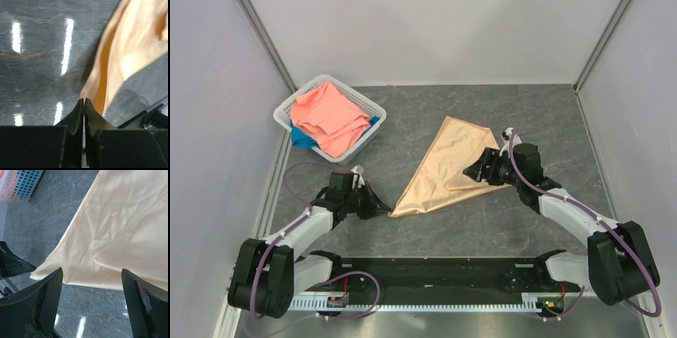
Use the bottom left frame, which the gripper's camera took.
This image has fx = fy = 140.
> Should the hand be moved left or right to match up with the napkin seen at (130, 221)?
right
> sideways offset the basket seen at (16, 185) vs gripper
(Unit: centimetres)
left by 22.0 centimetres
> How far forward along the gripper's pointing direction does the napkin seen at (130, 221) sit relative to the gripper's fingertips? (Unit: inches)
4.5 inches
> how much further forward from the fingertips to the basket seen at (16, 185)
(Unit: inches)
13.0 inches
